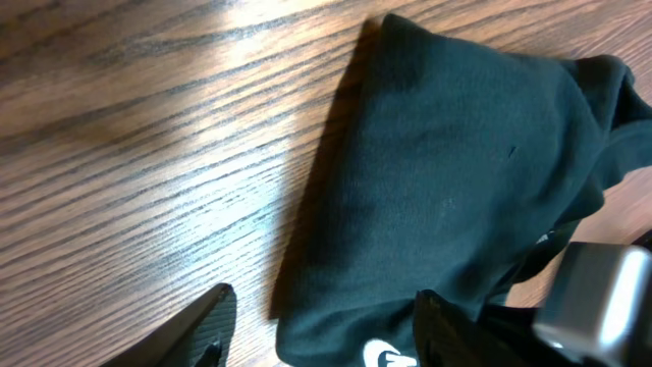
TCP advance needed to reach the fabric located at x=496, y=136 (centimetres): 6.9
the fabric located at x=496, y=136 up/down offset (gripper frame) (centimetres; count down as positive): -2.7
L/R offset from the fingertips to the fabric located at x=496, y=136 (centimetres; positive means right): +7.5
